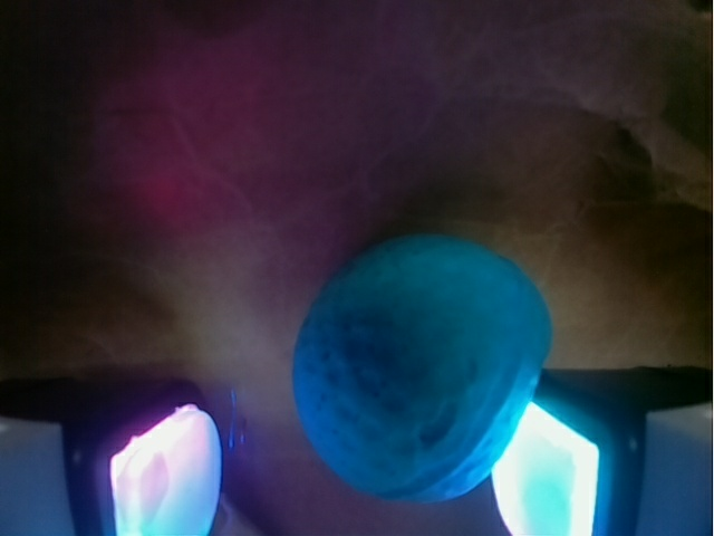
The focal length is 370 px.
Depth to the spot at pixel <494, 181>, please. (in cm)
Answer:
Roughly 8.1 centimeters from the viewpoint.
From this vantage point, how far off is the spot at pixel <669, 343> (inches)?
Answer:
The depth is 3.2 inches.
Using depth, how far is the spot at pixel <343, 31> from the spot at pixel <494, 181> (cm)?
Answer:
roughly 4.6 centimeters
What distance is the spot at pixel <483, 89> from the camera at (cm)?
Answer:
Its depth is about 7.8 centimeters.
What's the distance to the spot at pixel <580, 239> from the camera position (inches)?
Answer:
3.2 inches or so.
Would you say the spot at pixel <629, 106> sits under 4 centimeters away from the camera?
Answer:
No.
